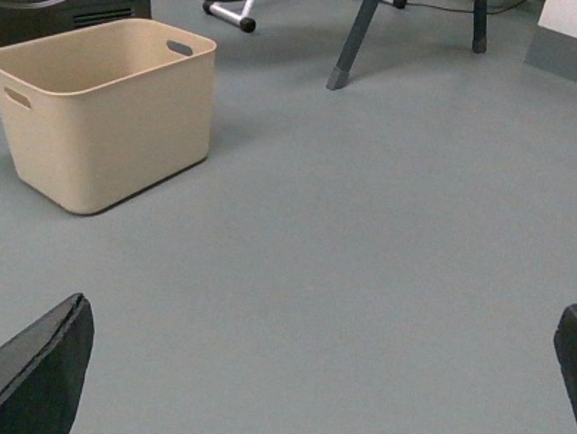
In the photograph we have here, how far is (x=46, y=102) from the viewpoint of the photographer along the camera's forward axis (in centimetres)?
89.9

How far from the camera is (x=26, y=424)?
3.04 inches

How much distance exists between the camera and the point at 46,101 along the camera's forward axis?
89.7cm

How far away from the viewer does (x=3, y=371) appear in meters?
0.076

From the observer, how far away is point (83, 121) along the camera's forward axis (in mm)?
922

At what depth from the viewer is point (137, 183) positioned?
3.507 feet
